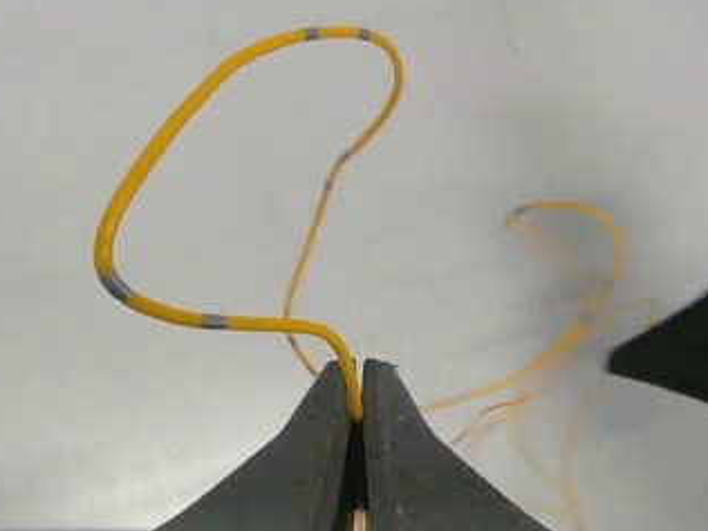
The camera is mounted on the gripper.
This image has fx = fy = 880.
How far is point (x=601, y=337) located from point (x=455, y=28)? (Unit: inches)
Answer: Roughly 9.2 inches
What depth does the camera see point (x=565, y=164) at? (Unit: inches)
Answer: Roughly 24.0 inches
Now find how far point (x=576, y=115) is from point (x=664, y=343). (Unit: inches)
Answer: Roughly 8.3 inches
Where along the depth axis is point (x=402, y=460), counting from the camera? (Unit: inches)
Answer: Roughly 3.8 inches
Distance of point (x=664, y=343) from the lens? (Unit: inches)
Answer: Roughly 19.0 inches
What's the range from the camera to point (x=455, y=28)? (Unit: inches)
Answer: Roughly 24.0 inches
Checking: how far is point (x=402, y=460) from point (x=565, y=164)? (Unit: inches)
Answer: Roughly 21.3 inches
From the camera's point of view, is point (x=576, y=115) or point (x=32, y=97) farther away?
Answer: Point (x=576, y=115)
